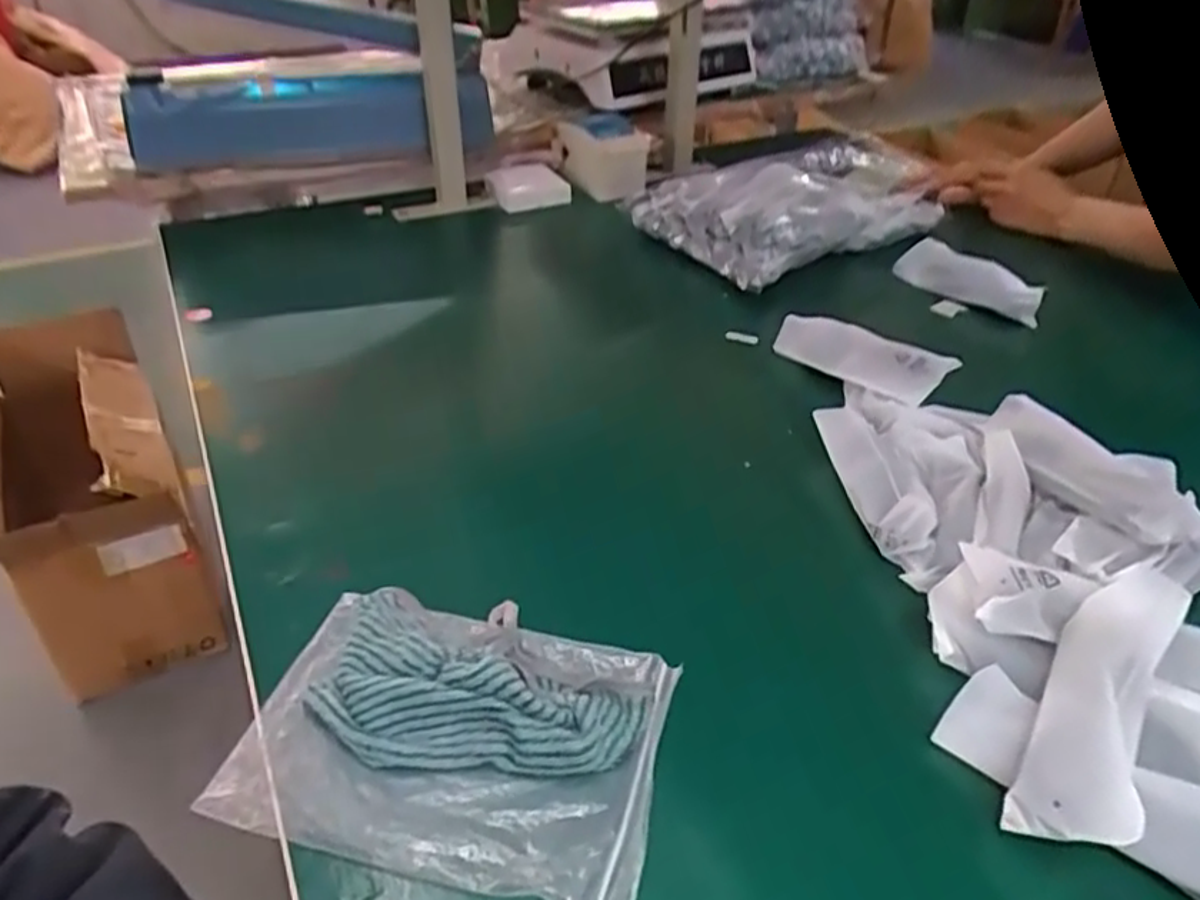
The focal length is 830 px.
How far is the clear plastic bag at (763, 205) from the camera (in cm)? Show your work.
Endpoints: (645, 232), (918, 163)
Physical span ≈ 32.2 cm
Span in pixels = √((918 − 645)² + (232 − 163)²) = 282 px
Depth = focal length × physical span / span in pixels = 830 × 32.2 / 282 = 94.8 cm
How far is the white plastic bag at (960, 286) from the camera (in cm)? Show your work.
Endpoints: (902, 255), (1039, 308)
Physical span ≈ 14.8 cm
Span in pixels = √((1039 − 902)² + (308 − 255)²) = 147 px
Depth = focal length × physical span / span in pixels = 830 × 14.8 / 147 = 83.6 cm
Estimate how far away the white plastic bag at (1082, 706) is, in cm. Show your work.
Endpoints: (1133, 567), (1077, 841)
Physical span ≈ 13.6 cm
Span in pixels = √((1133 − 1077)² + (841 − 567)²) = 280 px
Depth = focal length × physical span / span in pixels = 830 × 13.6 / 280 = 40.3 cm
